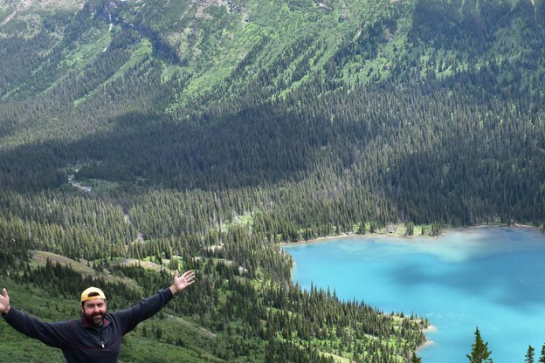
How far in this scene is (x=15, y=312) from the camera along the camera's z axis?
10.4 metres

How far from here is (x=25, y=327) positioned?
10.5m

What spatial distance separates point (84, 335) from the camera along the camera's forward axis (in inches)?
418

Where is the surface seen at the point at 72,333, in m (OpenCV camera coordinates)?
(-3.67, 2.85, 10.61)

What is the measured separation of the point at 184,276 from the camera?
1161 centimetres

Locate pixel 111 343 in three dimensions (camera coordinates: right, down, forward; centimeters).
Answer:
(-298, 306, 1065)

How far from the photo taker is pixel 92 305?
34.9ft

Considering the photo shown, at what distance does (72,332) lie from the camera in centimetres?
1062

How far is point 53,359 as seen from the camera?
74.8m

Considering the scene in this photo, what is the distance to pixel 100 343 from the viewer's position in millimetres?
10598

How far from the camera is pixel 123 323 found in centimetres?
1123
